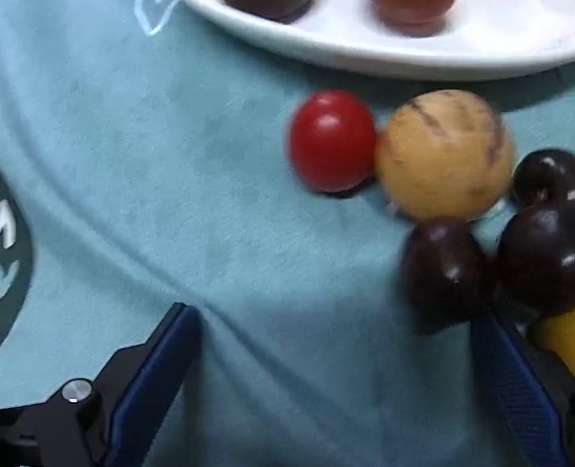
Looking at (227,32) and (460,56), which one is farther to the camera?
(227,32)

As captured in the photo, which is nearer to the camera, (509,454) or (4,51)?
(509,454)

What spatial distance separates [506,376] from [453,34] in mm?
143

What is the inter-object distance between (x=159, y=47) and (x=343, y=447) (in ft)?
0.605

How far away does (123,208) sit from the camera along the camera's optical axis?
14.7cm

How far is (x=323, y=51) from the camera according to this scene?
4.94 inches

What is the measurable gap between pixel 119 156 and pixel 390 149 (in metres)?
0.107

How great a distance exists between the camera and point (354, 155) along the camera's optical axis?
123mm

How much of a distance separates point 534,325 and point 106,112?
184 mm

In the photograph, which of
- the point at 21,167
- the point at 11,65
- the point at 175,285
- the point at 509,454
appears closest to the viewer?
the point at 509,454

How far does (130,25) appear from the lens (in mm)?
195

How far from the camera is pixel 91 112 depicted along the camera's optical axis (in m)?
0.170

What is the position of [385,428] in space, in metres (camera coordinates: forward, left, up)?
(0.106, -0.026, -0.055)

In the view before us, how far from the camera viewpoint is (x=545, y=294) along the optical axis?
9.0cm

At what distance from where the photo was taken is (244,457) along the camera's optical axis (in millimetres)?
107

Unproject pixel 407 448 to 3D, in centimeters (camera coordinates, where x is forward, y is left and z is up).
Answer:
(10.2, -3.1, -6.1)

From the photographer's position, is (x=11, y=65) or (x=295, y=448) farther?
(x=11, y=65)

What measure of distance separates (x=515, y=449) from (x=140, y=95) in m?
0.194

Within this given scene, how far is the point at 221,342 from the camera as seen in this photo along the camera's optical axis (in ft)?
0.402

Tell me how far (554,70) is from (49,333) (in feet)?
0.762

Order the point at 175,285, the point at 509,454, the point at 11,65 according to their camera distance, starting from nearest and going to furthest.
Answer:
the point at 509,454, the point at 175,285, the point at 11,65

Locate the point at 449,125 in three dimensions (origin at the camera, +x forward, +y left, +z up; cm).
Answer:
(10.3, -4.3, 2.9)

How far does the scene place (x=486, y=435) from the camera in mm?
100
